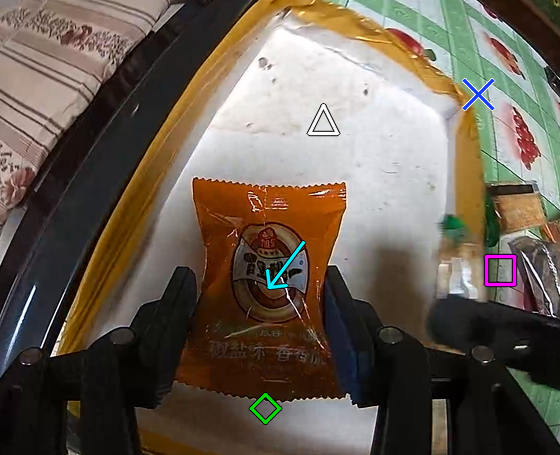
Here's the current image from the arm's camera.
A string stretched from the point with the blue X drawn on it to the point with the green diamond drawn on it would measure 14.6in.
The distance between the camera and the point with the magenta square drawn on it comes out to 8.9in.
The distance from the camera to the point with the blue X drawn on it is 11.7in.
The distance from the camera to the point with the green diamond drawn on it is 5.8in.
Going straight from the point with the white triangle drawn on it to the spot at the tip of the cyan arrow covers 5.7in.
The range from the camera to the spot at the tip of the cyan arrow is 4.3in.
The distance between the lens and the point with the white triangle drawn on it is 8.5in.
